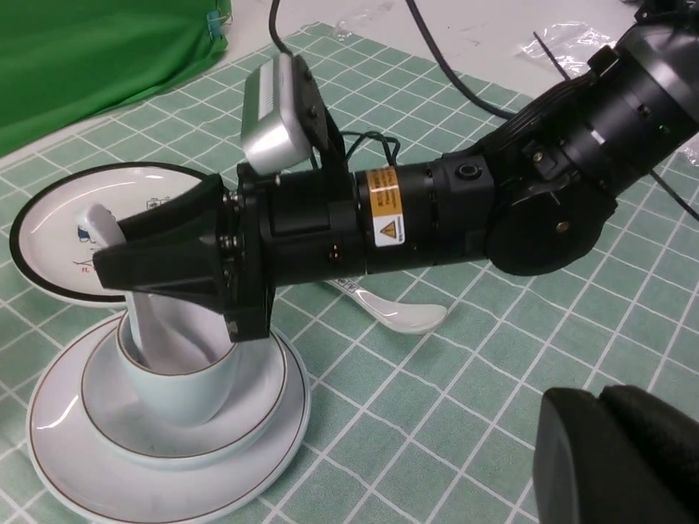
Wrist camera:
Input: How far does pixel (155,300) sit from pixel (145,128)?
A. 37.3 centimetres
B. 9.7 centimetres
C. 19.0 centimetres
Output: A.
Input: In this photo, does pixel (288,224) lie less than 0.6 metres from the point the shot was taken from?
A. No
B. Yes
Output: B.
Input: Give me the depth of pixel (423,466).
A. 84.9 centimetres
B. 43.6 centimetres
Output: B.
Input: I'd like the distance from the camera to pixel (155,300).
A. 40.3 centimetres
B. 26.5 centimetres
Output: A.
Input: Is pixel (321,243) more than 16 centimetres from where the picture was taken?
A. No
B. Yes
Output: B.
